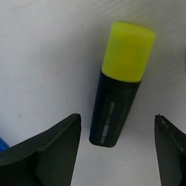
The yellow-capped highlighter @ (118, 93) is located two centimetres from the end effector's fingertips.
